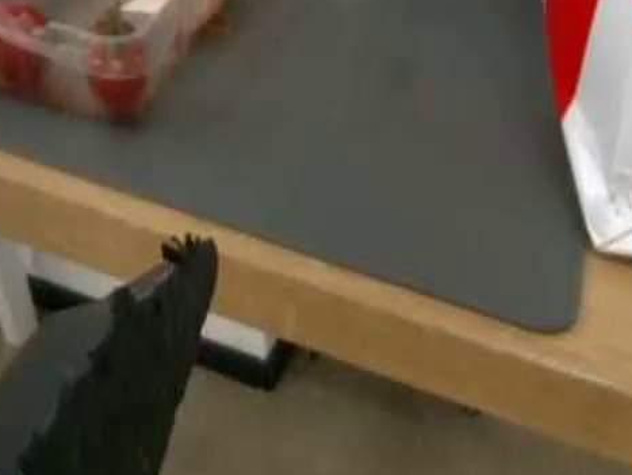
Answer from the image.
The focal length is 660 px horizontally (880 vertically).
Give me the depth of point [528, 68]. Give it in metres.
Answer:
0.350 m.
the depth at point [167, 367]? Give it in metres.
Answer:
0.115 m.
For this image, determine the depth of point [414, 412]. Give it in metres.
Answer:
1.212 m.
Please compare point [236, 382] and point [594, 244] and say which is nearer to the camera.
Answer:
Point [594, 244].
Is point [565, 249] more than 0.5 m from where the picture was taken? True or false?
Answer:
False.
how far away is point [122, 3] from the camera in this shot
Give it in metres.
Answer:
0.355 m.
